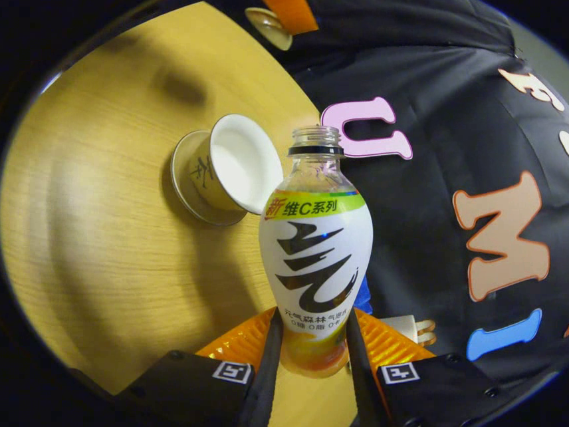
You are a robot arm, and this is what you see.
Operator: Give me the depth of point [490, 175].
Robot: The camera is 40.2 cm from point [490, 175].
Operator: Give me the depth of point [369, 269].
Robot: The camera is 62.1 cm from point [369, 269].
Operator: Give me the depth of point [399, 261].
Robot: The camera is 56.6 cm from point [399, 261].
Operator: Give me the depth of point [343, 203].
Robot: The camera is 9.6 cm from point [343, 203].
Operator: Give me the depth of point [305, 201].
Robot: The camera is 9.7 cm from point [305, 201].
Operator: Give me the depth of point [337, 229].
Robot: The camera is 9.3 cm from point [337, 229].
